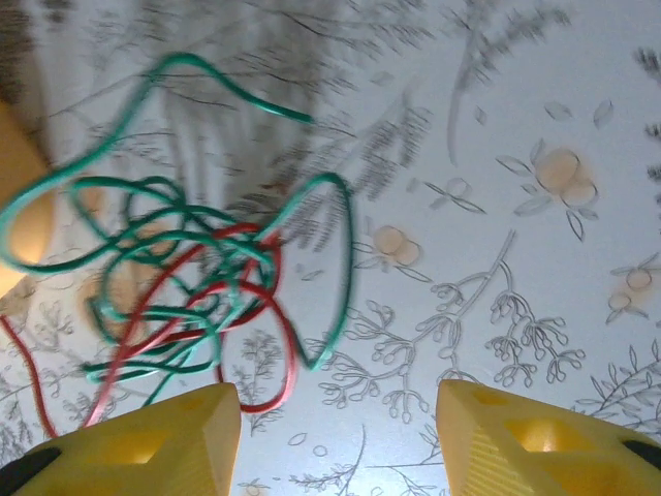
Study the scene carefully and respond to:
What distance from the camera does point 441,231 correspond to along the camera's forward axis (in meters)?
0.139

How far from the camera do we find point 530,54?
0.118 m

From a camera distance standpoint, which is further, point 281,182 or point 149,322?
point 149,322

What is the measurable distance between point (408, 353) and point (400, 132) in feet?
0.268

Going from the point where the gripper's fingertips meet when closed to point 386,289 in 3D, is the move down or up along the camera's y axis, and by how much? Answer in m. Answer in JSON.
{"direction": "up", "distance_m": 0.020}

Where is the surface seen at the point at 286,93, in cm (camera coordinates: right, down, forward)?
(-1.6, -5.4, 14.0)

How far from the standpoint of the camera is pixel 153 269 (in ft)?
0.578

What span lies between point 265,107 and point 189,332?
0.098 m

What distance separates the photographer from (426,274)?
145 mm

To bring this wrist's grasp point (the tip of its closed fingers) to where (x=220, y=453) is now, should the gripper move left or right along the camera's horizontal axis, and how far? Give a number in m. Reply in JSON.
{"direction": "left", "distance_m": 0.024}

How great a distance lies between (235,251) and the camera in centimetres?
15.8

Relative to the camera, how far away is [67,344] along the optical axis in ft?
0.669

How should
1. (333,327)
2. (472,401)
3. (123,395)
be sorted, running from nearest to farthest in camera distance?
(472,401), (333,327), (123,395)

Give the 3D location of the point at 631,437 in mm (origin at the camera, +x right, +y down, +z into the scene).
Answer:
(48, 30, 64)

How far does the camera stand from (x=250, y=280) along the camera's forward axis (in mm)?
162

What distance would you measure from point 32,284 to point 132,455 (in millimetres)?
172

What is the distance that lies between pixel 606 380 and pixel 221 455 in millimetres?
130

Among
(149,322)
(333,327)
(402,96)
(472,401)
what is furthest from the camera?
(149,322)

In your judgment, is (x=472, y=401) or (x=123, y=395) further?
(x=123, y=395)

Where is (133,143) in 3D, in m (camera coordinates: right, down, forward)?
(-0.081, -0.042, 0.162)

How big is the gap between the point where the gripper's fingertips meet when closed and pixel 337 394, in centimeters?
7.9

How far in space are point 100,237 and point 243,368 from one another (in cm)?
8.7

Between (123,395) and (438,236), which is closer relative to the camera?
(438,236)

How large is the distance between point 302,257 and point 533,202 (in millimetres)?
83

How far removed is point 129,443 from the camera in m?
0.071

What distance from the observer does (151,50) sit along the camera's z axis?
0.149m

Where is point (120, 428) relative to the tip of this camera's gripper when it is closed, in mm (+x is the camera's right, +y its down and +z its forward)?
(-39, -4, -23)
